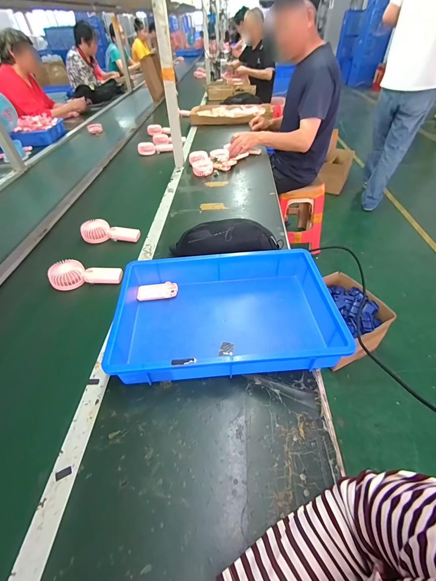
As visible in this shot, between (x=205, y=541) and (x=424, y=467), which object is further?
(x=424, y=467)

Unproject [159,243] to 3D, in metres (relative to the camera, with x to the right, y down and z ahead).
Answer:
(-0.177, -0.142, 0.812)

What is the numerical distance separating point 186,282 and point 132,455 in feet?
1.221

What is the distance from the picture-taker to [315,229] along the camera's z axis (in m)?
1.683

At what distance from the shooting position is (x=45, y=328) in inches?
23.62

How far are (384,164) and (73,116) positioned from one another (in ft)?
7.553

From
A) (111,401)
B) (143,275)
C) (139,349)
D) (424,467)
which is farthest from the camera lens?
(424,467)

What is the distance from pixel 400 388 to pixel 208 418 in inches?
42.27

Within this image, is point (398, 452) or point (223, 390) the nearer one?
point (223, 390)

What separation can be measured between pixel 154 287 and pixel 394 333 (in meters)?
1.259

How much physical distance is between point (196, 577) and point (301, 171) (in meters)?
1.586

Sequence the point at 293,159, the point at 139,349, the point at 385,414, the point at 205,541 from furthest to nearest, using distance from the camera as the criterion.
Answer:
the point at 293,159, the point at 385,414, the point at 139,349, the point at 205,541

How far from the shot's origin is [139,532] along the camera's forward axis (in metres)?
0.353

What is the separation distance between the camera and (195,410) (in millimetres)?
460

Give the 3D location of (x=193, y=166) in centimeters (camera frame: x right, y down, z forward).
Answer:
(-10.5, -53.1, 114.1)

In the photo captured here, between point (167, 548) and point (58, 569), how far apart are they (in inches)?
5.25

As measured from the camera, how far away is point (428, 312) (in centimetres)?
142.2

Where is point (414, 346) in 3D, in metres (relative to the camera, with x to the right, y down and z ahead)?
(0.954, 0.273, 1.297)

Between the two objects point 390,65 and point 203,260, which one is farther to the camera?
point 390,65

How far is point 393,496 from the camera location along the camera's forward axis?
0.873ft

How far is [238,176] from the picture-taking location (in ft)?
3.742

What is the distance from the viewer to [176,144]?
1.159 metres

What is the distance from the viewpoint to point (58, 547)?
34.5cm
